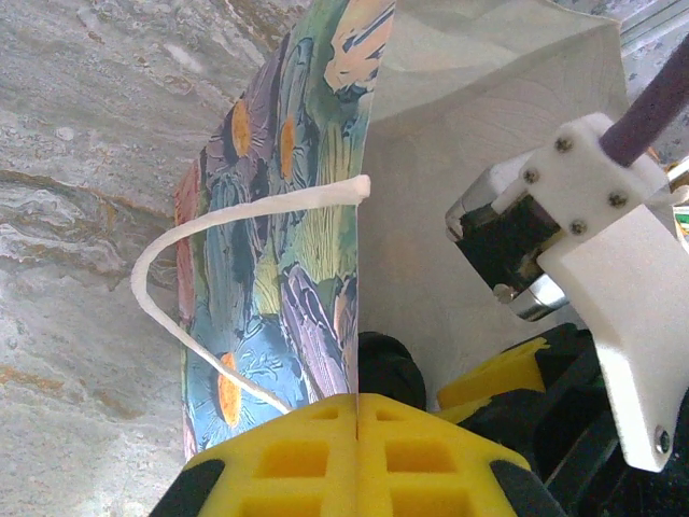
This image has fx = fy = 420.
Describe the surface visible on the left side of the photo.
It is a grey, marble-like stone surface with white and brown veining.
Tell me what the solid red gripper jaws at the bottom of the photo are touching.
The gripper jaws at the bottom are yellow, not red, and they are at the edge of the colorful patterned bag.
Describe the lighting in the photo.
Bright, with some shadows on the right.
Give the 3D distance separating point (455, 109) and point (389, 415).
About 18.2 cm
